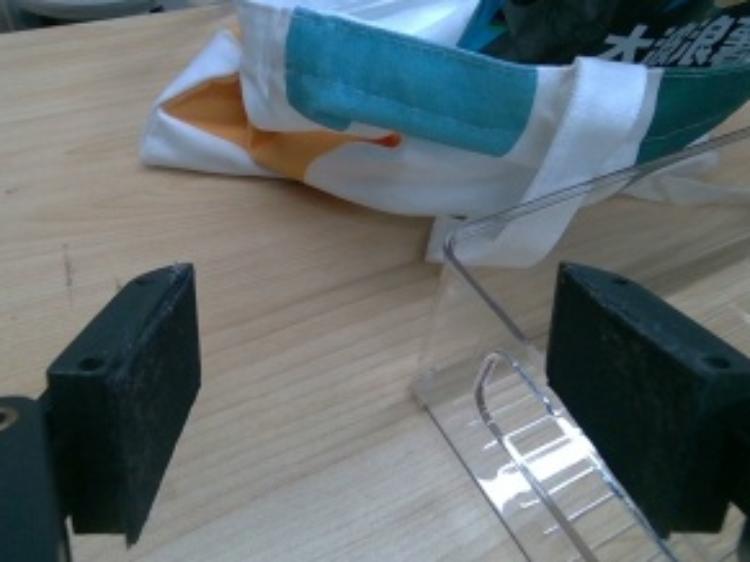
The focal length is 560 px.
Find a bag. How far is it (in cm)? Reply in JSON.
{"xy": [338, 99], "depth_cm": 20.6}
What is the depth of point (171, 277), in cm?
9.4
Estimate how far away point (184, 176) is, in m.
0.312
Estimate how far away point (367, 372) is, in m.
0.231
